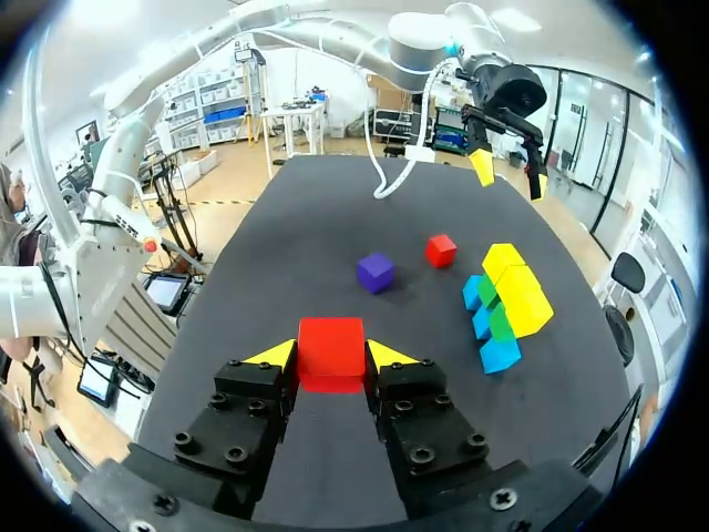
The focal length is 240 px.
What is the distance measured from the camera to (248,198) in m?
2.011

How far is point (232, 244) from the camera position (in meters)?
0.331

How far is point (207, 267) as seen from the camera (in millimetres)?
1361

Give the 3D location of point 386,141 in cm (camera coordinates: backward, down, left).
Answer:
(-326.9, -181.6, -71.3)

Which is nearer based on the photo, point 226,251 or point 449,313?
point 449,313

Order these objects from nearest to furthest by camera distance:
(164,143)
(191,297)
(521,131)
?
(521,131) < (191,297) < (164,143)

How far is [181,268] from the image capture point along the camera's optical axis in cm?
116.2

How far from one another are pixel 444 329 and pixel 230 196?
7.481ft

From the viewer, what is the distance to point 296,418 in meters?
0.162

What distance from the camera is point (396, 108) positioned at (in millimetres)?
3004

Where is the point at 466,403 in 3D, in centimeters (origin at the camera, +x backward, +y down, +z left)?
(-16.2, 13.5, -11.7)

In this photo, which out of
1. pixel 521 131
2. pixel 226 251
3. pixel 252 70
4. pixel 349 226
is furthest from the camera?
pixel 252 70

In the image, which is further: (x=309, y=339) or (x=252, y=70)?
(x=252, y=70)

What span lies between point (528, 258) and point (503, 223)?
0.106 metres

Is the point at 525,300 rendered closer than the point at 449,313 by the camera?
Yes

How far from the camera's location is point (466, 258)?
0.309 m

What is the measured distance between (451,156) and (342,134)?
183.3 centimetres

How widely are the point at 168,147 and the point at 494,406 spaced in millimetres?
1483

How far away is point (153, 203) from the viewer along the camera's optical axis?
209.2 centimetres

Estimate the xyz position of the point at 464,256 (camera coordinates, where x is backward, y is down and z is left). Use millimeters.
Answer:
(-312, -3, -184)

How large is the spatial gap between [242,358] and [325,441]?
0.113 m

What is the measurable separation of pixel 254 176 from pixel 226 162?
0.935 meters

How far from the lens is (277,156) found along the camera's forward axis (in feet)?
9.314
